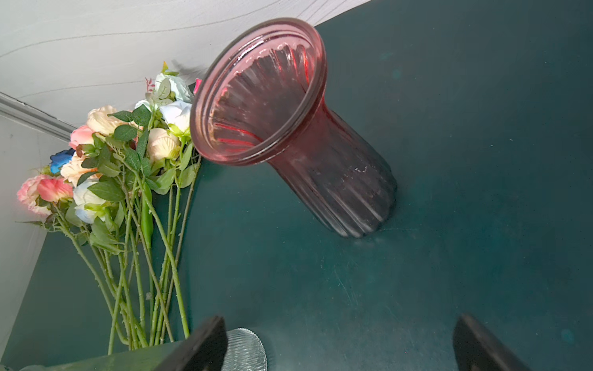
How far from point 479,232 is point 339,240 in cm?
16.0

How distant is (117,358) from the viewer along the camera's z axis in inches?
9.04

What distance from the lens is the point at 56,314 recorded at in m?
0.591

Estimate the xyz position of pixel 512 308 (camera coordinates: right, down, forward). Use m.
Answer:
(0.204, 0.108, 0.225)

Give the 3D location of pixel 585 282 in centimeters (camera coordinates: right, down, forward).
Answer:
(25.8, 8.2, 20.3)

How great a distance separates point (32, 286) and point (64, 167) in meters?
0.272

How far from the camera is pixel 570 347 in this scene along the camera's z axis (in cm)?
19.6

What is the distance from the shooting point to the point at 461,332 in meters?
0.088

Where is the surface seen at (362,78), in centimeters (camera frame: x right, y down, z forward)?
(10.9, -16.1, 41.6)

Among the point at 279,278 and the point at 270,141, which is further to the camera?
the point at 279,278

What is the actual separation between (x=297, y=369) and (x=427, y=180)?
258mm

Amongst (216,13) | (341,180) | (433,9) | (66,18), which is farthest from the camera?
(66,18)

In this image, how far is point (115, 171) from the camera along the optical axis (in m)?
0.539

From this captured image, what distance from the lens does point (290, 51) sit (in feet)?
0.639

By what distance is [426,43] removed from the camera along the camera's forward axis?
1.240 feet

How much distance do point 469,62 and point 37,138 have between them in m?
0.975

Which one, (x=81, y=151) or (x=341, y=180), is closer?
(x=341, y=180)

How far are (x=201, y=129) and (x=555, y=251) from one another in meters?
0.323

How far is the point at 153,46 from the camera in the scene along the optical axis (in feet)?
2.090

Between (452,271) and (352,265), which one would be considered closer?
(452,271)

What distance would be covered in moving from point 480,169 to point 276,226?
0.275m

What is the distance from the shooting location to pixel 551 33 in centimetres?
28.9

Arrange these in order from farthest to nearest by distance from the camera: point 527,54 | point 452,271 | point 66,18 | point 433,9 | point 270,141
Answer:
point 66,18 → point 433,9 → point 527,54 → point 452,271 → point 270,141
